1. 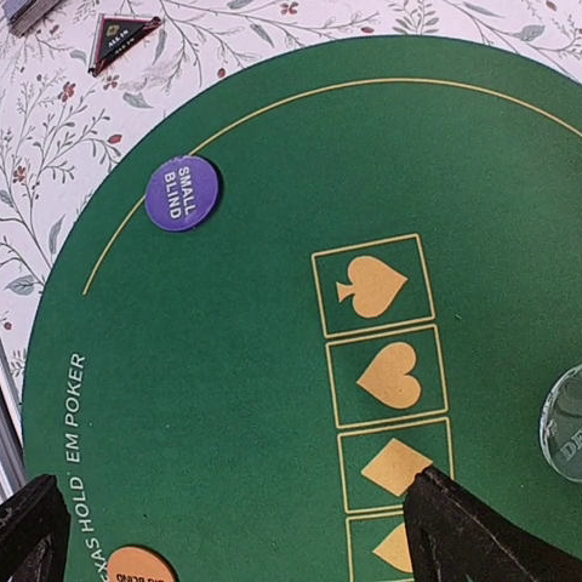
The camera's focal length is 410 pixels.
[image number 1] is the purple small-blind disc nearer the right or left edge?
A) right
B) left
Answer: B)
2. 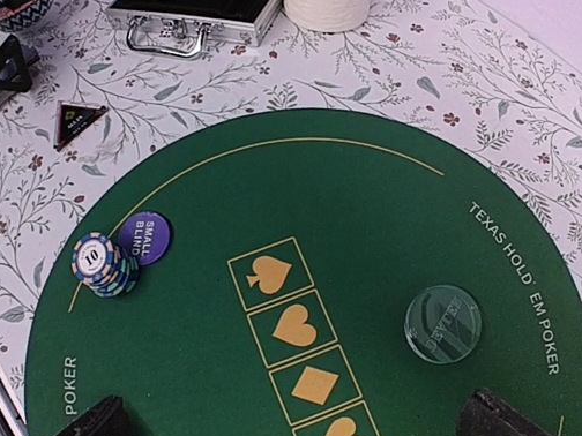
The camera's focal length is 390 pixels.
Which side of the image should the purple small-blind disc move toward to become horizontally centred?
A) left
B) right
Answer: B)
